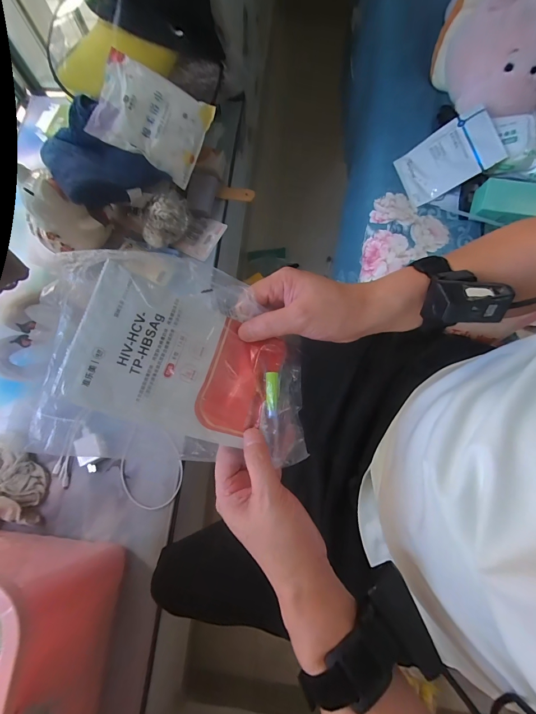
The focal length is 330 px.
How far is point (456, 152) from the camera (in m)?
0.592
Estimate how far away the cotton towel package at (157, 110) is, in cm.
65.8
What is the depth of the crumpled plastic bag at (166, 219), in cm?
70.7
